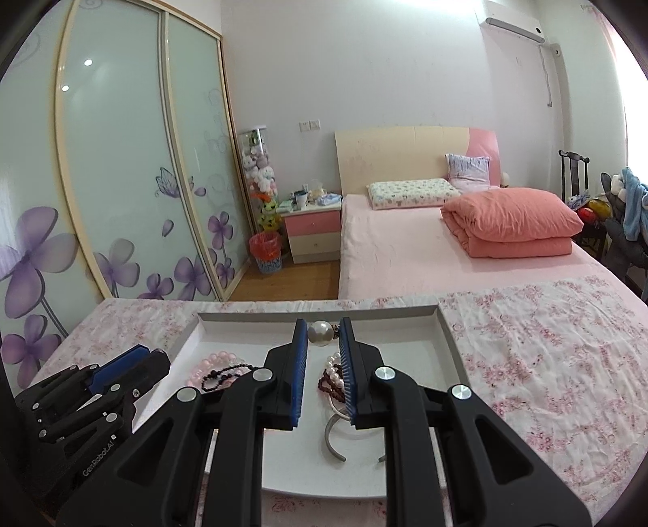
Pick the farther one: the point at (301, 228) or the point at (426, 189).
I'd go with the point at (301, 228).
The point at (273, 394) or the point at (515, 369), which one's closer?
The point at (273, 394) sits closer.
How far off is the point at (299, 122) from whoever took this picture?
It's 6.1 ft away.
Please tell me the depth of the point at (189, 243) as seen from the camera.
Around 4.6 ft.
please estimate depth for the point at (340, 70)
The point at (340, 70) sits about 5.3 ft away.
need distance the point at (340, 70) to the point at (426, 189)
I'd say 4.0 ft.
